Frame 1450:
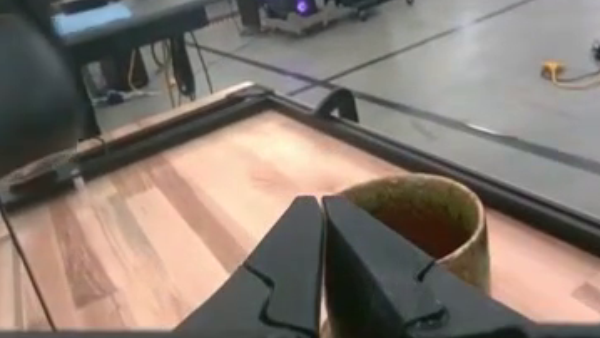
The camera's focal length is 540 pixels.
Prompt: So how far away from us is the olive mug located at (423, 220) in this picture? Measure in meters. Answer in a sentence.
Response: In camera coordinates, the olive mug located at (423, 220) has a depth of 0.36 meters.

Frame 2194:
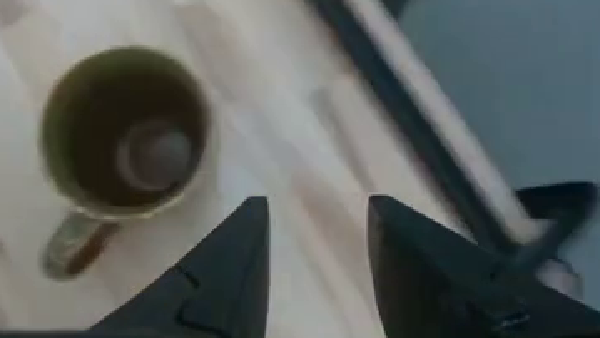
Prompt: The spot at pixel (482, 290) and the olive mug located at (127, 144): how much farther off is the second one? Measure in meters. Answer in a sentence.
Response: Seen from the camera, the olive mug located at (127, 144) lies further off than the spot at pixel (482, 290) by about 0.33 meters.

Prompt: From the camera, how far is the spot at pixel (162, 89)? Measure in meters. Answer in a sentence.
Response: The distance between the lens and the spot at pixel (162, 89) is 0.35 meters.

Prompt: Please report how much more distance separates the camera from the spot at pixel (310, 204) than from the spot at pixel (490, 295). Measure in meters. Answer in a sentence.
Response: Along the depth axis, the spot at pixel (310, 204) lies beyond the spot at pixel (490, 295) by 0.35 meters.

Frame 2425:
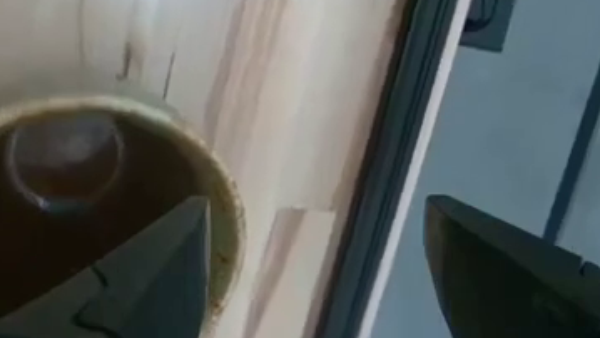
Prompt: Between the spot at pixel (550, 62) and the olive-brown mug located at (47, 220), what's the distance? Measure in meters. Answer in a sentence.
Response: The spot at pixel (550, 62) and the olive-brown mug located at (47, 220) are 1.68 meters apart.

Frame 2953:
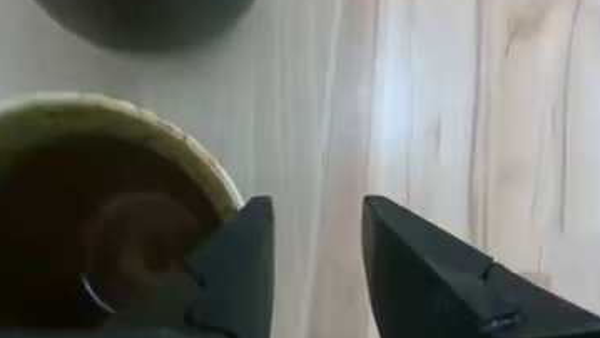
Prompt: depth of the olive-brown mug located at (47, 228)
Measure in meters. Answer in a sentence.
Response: The olive-brown mug located at (47, 228) is at a depth of 0.19 meters.

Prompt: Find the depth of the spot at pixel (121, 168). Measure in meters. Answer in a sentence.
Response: The camera sees the spot at pixel (121, 168) at a depth of 0.19 meters.

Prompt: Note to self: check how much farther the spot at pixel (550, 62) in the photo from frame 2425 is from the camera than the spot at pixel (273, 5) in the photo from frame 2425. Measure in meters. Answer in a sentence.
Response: The depth of the spot at pixel (550, 62) in the photo from frame 2425 exceeds that of the spot at pixel (273, 5) in the photo from frame 2425 by 1.37 meters.

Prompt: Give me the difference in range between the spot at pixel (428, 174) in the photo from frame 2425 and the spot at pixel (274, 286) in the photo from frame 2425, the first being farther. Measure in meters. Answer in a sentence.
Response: The additional distance from the camera to the spot at pixel (428, 174) in the photo from frame 2425, beyond the spot at pixel (274, 286) in the photo from frame 2425, is 1.21 meters.

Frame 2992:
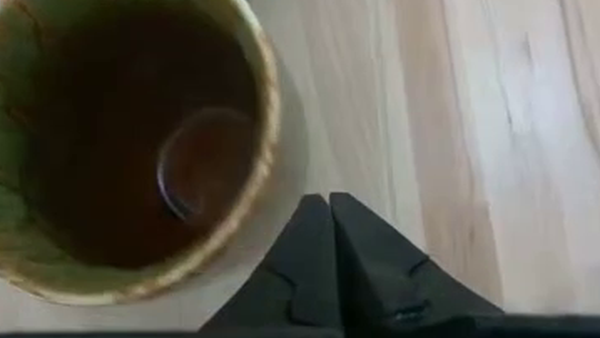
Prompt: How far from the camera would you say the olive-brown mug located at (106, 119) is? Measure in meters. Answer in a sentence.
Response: The olive-brown mug located at (106, 119) sits 0.20 meters from the camera.

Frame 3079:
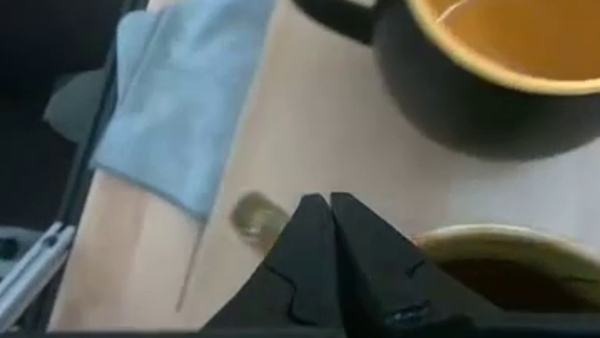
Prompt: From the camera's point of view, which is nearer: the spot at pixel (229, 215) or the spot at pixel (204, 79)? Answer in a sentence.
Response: In this photo, of the spot at pixel (229, 215) and the spot at pixel (204, 79), the one closer to the camera is the spot at pixel (229, 215).

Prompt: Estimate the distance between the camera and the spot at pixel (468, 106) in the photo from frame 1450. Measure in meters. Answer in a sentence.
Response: The depth of the spot at pixel (468, 106) in the photo from frame 1450 is 3.00 meters.

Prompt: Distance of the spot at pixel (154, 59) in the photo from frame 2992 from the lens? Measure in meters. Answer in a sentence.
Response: From where the picture was taken, the spot at pixel (154, 59) in the photo from frame 2992 is about 0.20 meters away.

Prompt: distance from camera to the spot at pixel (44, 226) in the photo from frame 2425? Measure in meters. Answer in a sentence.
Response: Looking through the camera, the spot at pixel (44, 226) in the photo from frame 2425 is about 0.25 meters away.

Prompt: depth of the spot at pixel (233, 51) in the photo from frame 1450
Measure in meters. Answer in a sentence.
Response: The image puts the spot at pixel (233, 51) in the photo from frame 1450 at a depth of 5.19 meters.

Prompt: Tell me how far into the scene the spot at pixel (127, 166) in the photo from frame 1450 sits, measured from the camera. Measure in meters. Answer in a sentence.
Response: The camera sees the spot at pixel (127, 166) in the photo from frame 1450 at a depth of 0.77 meters.

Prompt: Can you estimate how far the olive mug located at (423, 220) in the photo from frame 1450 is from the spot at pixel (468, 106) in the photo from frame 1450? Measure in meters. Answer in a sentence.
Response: The estimated distance from the olive mug located at (423, 220) in the photo from frame 1450 to the spot at pixel (468, 106) in the photo from frame 1450 is 2.80 meters.

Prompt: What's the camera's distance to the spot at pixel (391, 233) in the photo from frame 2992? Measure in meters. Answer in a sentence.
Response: From the lens, the spot at pixel (391, 233) in the photo from frame 2992 is about 0.09 meters away.

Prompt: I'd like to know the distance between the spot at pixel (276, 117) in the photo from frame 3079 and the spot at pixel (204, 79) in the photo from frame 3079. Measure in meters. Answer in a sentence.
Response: The 3D distance between the spot at pixel (276, 117) in the photo from frame 3079 and the spot at pixel (204, 79) in the photo from frame 3079 comes to 0.15 meters.

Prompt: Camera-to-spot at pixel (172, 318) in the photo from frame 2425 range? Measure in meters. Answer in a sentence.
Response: The spot at pixel (172, 318) in the photo from frame 2425 has a depth from the camera of 0.08 meters.

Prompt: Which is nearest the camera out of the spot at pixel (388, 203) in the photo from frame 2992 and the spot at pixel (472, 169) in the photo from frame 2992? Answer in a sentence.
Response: Of the spot at pixel (388, 203) in the photo from frame 2992 and the spot at pixel (472, 169) in the photo from frame 2992, the lower depth value goes to the spot at pixel (388, 203) in the photo from frame 2992.

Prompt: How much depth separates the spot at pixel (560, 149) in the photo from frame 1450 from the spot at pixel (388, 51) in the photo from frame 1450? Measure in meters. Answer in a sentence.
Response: The range offset of the spot at pixel (388, 51) in the photo from frame 1450 beyond the spot at pixel (560, 149) in the photo from frame 1450 is 1.77 meters.

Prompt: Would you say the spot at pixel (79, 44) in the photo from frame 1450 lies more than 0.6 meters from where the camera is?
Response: Yep

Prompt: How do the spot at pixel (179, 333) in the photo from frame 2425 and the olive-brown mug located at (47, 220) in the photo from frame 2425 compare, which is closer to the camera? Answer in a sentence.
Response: Of the spot at pixel (179, 333) in the photo from frame 2425 and the olive-brown mug located at (47, 220) in the photo from frame 2425, the lower depth value goes to the spot at pixel (179, 333) in the photo from frame 2425.

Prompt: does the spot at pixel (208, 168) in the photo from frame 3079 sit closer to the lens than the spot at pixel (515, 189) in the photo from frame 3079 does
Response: Nope

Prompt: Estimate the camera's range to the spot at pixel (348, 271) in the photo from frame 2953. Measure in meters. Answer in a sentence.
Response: By my estimate, the spot at pixel (348, 271) in the photo from frame 2953 is 0.40 meters from the camera.

